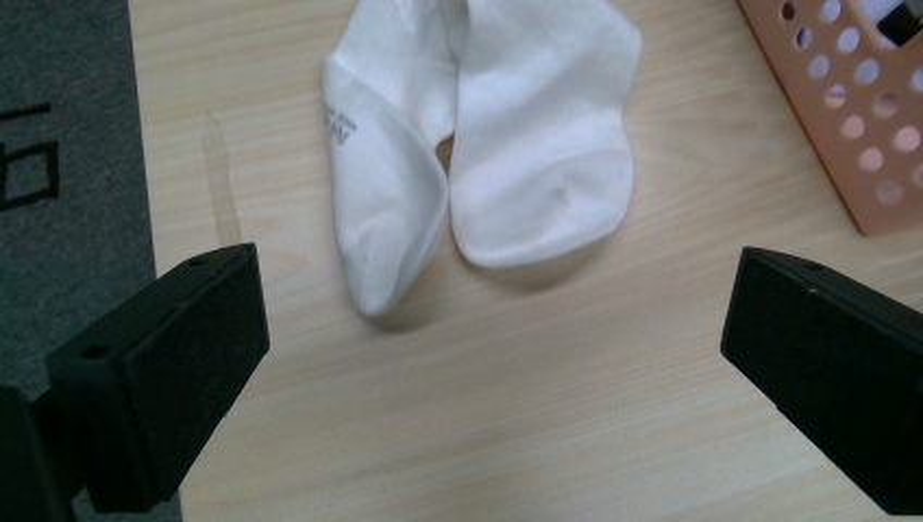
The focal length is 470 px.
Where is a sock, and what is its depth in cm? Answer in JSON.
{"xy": [543, 164], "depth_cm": 21.1}
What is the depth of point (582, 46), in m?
0.228
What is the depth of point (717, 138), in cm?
21.7
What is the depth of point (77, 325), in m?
0.815
